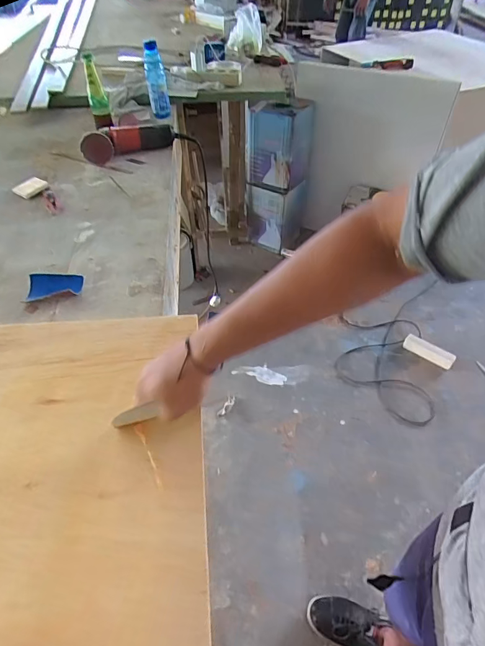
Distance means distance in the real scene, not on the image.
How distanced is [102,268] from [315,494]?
97.4 centimetres

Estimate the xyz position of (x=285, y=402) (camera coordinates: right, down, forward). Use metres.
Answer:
(0.166, 0.304, 1.528)

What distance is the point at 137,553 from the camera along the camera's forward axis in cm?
43.4

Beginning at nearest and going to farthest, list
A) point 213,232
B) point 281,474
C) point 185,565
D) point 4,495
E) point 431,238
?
point 431,238 < point 185,565 < point 4,495 < point 281,474 < point 213,232

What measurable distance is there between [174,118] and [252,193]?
627 mm

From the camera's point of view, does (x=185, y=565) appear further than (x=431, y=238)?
Yes

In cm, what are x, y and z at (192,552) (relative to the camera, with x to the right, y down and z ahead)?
(-5.4, 25.0, 43.4)

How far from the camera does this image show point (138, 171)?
3.683 feet

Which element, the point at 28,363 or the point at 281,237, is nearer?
the point at 28,363

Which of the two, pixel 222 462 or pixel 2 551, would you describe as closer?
pixel 2 551

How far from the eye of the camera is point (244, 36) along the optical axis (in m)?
2.039

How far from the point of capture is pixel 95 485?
480 millimetres

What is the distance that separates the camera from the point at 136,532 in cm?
44.8

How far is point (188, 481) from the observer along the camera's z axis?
1.606 ft

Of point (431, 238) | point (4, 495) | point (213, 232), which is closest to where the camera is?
point (431, 238)

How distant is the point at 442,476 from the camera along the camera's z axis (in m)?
1.332

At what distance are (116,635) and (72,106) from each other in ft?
5.227

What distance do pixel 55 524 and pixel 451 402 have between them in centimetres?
148.2

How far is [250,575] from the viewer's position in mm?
1126

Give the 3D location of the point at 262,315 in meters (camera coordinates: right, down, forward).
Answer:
(0.019, -0.008, 0.396)

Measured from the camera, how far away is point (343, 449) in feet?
4.575

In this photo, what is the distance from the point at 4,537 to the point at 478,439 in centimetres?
150.2

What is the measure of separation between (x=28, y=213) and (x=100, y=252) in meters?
0.283
